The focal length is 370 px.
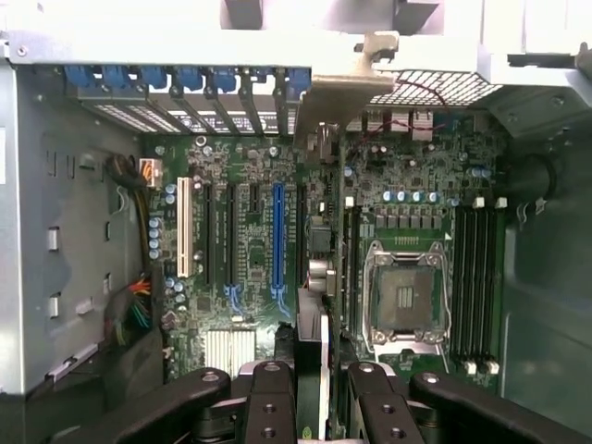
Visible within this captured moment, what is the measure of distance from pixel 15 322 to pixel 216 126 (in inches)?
7.29

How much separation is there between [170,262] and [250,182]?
100mm

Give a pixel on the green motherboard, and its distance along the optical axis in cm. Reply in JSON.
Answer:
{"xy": [250, 306], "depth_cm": 32.8}

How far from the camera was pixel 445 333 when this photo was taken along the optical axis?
0.33m

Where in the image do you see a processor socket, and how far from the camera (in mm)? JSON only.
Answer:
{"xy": [405, 296], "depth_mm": 330}

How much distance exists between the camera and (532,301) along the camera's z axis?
294 mm

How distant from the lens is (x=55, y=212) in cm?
20.6

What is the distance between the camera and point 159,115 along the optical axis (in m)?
0.25

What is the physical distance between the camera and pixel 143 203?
316 mm

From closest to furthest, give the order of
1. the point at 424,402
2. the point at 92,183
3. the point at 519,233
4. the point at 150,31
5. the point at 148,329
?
the point at 424,402
the point at 150,31
the point at 92,183
the point at 148,329
the point at 519,233

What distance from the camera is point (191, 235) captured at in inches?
12.68

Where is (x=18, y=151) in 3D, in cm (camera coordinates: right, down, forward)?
(-13.6, -3.7, 17.7)

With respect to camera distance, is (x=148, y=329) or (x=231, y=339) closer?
(x=148, y=329)

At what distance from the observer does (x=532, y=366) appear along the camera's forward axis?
0.960 feet

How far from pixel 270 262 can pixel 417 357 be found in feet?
0.53

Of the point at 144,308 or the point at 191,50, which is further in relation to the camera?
the point at 144,308

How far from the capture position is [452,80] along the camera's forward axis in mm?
213

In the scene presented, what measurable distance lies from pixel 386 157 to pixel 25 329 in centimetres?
28.4

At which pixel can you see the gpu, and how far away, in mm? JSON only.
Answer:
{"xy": [314, 347], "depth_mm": 125}

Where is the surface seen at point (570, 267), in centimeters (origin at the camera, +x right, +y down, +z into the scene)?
(19.3, 2.9, 25.2)
